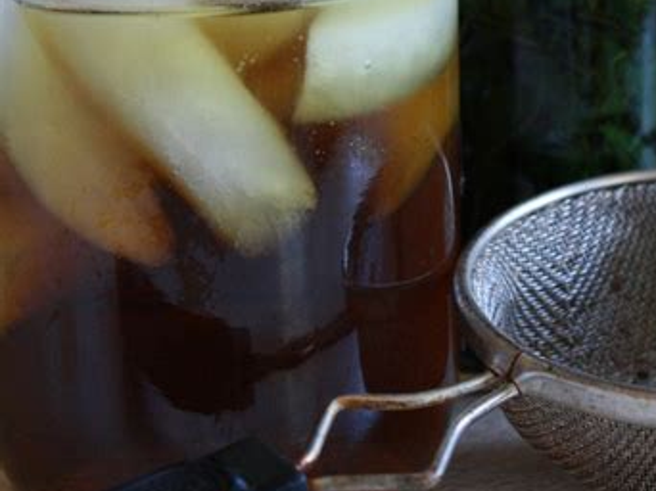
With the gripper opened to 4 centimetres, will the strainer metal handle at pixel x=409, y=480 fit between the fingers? yes
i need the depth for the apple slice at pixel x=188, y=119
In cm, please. 47.9 centimetres
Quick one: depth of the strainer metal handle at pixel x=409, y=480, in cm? 46.3 centimetres
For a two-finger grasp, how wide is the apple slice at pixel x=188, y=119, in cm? 2.0 centimetres
